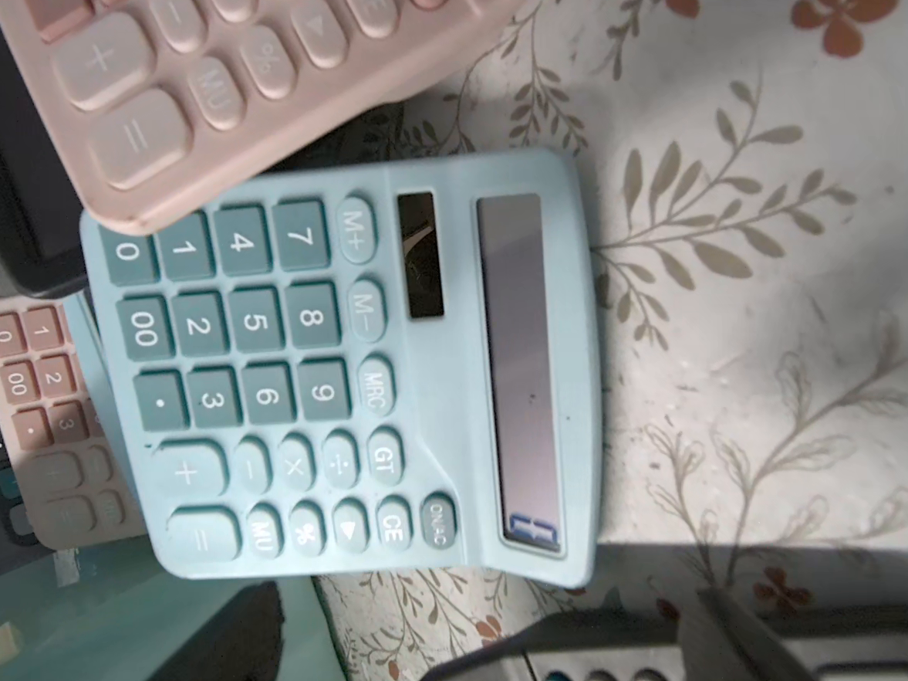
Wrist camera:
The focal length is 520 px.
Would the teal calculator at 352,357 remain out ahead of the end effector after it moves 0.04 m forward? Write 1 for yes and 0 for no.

1

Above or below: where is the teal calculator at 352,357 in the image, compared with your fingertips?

In the image, the teal calculator at 352,357 is above the fingertips.

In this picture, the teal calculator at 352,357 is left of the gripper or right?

The answer is left.

